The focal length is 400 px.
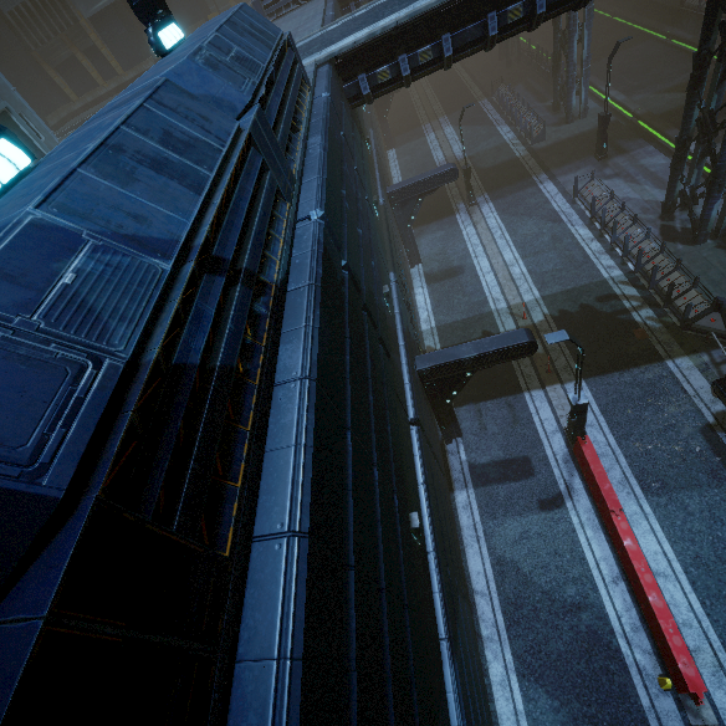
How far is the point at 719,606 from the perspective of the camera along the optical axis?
415 inches

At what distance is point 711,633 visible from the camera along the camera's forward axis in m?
10.3

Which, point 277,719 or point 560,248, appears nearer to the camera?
point 277,719

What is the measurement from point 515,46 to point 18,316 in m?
47.5

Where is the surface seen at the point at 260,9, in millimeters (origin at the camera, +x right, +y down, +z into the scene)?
(-5741, -19606, 22490)

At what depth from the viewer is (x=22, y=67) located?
30.4 meters

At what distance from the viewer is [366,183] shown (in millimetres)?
12778

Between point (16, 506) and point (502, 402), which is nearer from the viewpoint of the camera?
point (16, 506)

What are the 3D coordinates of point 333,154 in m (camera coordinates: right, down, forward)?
(-0.62, -4.28, 8.31)

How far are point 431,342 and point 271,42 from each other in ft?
45.8

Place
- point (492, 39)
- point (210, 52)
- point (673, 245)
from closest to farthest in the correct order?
point (210, 52)
point (492, 39)
point (673, 245)

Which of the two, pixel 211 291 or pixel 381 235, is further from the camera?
pixel 381 235

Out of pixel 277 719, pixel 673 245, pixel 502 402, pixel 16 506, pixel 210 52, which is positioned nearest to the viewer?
pixel 16 506

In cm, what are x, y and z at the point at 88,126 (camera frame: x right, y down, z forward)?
(-311, -268, 448)

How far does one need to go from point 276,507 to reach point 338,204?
5.97 metres

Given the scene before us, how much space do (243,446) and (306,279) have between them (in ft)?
8.20

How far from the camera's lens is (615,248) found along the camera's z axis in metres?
19.6

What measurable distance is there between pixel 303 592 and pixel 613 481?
1388 centimetres

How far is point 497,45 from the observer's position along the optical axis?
43189 millimetres

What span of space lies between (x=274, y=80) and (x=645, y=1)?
47.9 meters

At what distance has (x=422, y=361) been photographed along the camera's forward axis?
1275 centimetres

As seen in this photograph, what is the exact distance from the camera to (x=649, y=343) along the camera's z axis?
627 inches

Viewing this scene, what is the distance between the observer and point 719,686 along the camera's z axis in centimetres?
965
